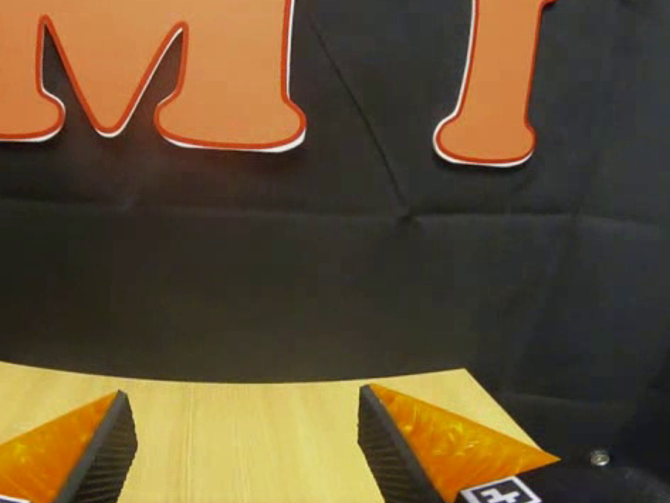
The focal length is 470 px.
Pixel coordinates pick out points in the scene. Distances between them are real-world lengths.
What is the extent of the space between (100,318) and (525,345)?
703 millimetres

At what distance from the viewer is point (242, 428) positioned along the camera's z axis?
0.57m

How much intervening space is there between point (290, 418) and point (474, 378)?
14.28 inches

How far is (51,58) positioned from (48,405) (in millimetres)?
517

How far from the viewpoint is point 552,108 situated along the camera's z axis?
21.83 inches

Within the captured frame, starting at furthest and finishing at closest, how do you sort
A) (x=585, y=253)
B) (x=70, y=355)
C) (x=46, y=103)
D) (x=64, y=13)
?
(x=585, y=253), (x=70, y=355), (x=46, y=103), (x=64, y=13)

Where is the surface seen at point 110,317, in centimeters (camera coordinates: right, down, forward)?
(-28.3, 10.4, 53.0)

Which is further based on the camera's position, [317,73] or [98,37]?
[317,73]

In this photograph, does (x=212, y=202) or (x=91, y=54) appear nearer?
(x=91, y=54)

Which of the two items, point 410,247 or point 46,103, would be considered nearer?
point 46,103

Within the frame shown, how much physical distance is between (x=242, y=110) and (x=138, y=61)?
0.12 m

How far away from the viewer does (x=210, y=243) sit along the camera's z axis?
50.9 centimetres

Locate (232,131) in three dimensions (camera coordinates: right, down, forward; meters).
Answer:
(-0.103, -0.139, 0.443)

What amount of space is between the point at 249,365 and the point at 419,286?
0.27 metres

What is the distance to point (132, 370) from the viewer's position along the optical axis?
58.9 cm

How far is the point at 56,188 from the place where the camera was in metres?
0.42

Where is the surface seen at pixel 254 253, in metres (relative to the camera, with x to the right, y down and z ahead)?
(-0.094, 0.003, 0.531)

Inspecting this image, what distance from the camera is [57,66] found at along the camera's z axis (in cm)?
35.4

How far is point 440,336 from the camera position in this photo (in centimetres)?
69.8

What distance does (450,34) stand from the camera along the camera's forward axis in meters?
0.47

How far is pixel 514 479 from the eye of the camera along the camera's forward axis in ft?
0.29

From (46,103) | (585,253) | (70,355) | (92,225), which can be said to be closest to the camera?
(46,103)

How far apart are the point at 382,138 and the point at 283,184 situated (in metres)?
0.13
